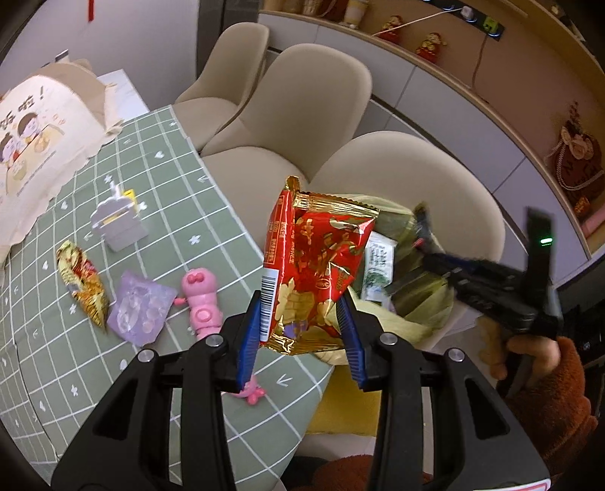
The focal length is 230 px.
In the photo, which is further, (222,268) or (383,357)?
(222,268)

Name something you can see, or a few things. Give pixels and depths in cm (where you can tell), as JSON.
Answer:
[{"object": "gold snack packet", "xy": [81, 279]}, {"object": "table", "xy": [76, 377]}, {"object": "beige food cover", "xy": [41, 132]}, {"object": "pink toy", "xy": [202, 298], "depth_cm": 20.5}, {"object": "trash bin", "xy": [427, 306], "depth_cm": 27.9}, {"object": "purple packet", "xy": [139, 306], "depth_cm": 20.4}]

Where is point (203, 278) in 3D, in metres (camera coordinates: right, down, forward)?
(-0.092, 0.036, 0.207)

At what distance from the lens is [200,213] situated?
11.10 inches

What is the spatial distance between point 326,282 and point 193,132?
3.364ft

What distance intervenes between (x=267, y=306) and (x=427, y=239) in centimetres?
21.6

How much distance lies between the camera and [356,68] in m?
0.527

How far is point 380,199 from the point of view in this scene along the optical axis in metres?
0.340

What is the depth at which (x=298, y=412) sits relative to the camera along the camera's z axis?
18.8 cm

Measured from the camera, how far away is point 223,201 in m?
0.298

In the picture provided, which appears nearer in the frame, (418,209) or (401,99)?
(418,209)

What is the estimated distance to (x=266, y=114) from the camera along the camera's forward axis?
2.489 ft

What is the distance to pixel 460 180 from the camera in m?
0.295

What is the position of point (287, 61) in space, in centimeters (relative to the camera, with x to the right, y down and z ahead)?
(-4.3, -60.6, 61.1)

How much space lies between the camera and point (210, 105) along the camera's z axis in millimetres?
991

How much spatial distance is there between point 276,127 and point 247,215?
14.04 inches

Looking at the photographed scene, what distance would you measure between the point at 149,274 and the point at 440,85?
2.612ft

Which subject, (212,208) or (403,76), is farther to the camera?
(403,76)
